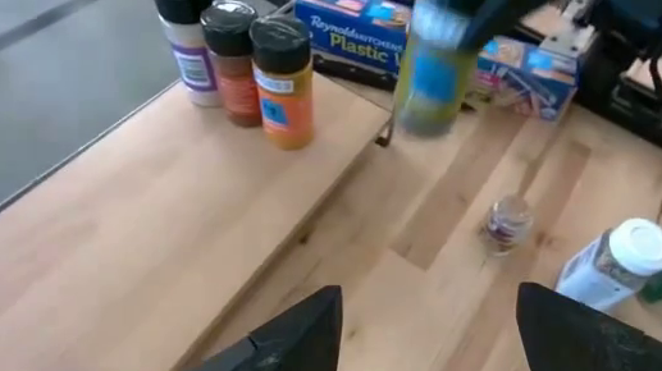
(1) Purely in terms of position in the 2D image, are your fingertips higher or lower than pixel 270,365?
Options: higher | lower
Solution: higher
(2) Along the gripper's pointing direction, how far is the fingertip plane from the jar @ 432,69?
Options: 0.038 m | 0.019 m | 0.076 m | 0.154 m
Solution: 0.154 m
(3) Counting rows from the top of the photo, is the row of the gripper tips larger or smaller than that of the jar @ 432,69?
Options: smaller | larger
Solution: larger
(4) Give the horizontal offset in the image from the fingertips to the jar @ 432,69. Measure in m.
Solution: right by 0.014 m
